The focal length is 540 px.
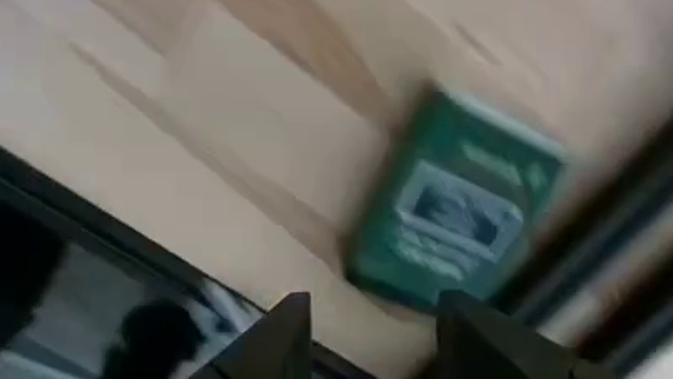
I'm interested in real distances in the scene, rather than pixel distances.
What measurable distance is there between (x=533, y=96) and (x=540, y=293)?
93mm

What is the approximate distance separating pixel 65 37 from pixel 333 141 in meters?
0.12

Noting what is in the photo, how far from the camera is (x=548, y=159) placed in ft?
0.76

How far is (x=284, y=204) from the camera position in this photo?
10.04 inches

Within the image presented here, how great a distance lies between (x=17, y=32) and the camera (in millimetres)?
220

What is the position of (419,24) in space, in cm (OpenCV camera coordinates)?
(3.4, -6.7, 22.8)

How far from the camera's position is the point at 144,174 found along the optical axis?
24.6cm

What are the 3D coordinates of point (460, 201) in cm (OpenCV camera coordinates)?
(5.1, 0.5, 22.9)

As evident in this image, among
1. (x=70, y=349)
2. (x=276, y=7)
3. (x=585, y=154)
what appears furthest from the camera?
(x=70, y=349)

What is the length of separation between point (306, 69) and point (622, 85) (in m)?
0.14

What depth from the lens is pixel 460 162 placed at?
225 mm

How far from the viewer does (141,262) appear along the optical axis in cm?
26.8

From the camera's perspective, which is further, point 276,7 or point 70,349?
point 70,349

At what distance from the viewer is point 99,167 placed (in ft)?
0.79

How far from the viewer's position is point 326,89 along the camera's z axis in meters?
0.24

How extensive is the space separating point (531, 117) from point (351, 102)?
8.0 centimetres

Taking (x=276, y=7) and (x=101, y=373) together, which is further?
(x=101, y=373)

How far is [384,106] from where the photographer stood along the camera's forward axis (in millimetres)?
240

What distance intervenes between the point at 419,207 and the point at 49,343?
0.21m

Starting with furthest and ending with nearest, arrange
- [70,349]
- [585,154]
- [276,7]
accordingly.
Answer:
[70,349] → [585,154] → [276,7]

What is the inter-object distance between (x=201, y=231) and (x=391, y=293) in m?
0.09

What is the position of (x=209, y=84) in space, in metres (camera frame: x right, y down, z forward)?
(-0.053, -0.044, 0.233)
